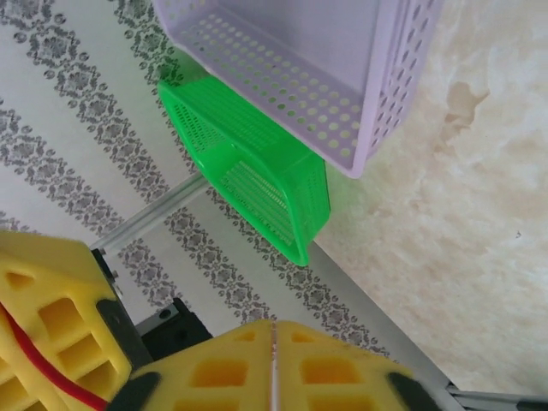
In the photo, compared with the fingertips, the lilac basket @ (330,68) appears higher.
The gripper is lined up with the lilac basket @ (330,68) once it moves 5.9 cm right and 5.3 cm up.
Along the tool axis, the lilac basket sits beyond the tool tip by 31.0 cm.
